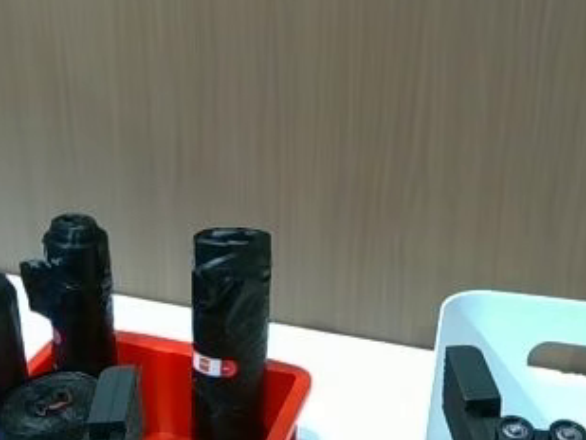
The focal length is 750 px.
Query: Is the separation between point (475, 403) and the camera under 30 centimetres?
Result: yes
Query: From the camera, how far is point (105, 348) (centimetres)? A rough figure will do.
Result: about 48 centimetres
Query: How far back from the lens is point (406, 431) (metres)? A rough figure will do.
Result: about 0.54 metres
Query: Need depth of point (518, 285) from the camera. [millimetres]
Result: about 592 millimetres
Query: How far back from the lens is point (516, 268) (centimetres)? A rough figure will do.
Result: about 59 centimetres
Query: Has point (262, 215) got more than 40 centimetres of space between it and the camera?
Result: yes
